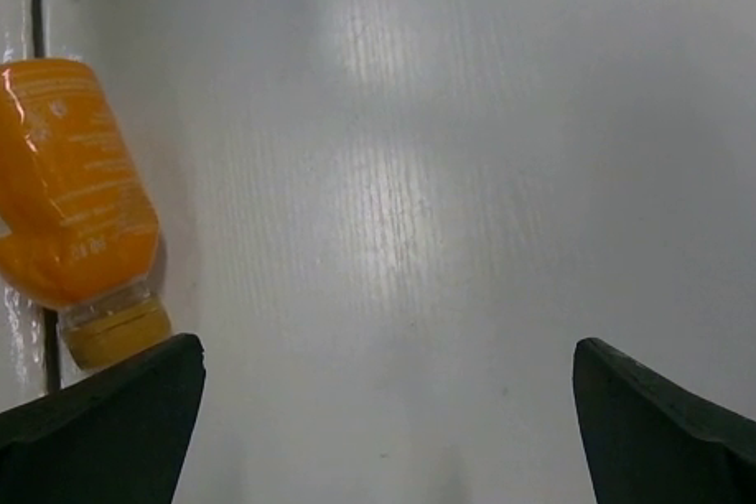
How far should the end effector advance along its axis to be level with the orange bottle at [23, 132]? About 0.103 m
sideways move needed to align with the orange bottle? Left 0.134 m
